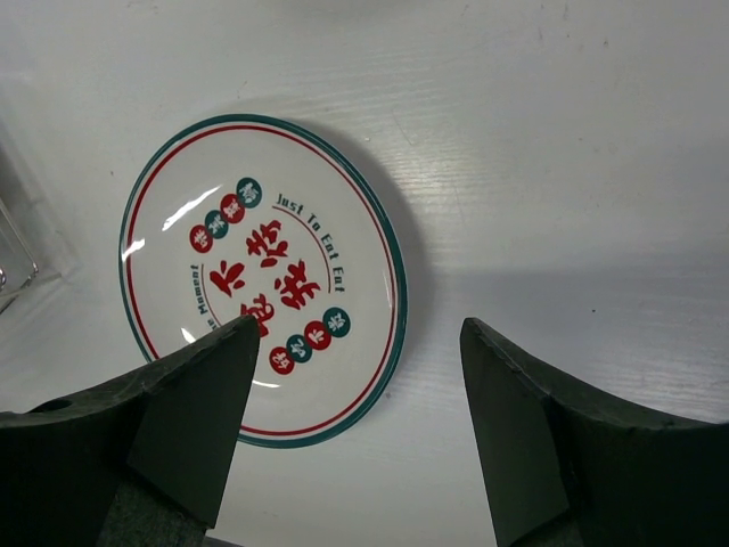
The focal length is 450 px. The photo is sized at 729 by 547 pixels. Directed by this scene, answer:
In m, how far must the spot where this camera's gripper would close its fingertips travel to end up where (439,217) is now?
0.108

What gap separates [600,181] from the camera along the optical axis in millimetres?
207

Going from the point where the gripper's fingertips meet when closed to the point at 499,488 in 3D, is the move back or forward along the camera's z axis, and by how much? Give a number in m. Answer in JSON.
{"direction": "back", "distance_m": 0.046}

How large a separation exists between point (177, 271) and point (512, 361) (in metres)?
0.254

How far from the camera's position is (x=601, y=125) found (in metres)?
0.203

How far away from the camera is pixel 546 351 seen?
23.0 cm

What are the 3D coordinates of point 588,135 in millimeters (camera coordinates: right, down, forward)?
(99, -63, 206)

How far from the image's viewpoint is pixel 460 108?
22.4cm

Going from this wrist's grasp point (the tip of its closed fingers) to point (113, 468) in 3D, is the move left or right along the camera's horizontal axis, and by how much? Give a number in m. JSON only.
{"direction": "left", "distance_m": 0.036}

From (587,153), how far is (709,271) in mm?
76

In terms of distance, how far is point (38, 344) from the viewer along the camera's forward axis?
37.5cm

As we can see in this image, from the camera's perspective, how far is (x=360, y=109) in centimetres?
24.2

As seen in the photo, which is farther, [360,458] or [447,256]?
[360,458]

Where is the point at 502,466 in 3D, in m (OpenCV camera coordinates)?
(0.029, 0.045, 0.101)

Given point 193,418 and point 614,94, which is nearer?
point 193,418

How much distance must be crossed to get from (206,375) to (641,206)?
19.7 cm

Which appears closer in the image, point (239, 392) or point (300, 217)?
point (239, 392)

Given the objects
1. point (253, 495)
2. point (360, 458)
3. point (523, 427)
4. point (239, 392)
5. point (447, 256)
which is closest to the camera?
point (523, 427)

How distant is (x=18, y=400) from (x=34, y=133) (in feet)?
0.786

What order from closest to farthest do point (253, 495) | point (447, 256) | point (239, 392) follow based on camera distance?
1. point (239, 392)
2. point (447, 256)
3. point (253, 495)

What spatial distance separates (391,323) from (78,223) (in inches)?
10.18

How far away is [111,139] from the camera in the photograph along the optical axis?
0.308 m

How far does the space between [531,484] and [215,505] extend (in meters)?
0.079

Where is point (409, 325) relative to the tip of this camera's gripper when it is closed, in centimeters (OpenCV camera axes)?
(2.6, 1.2, 10.4)

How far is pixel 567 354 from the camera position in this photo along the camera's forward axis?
226 millimetres

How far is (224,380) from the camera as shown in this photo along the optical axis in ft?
0.388

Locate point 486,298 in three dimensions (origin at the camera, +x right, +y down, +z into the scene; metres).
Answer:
(0.059, 0.015, 0.236)
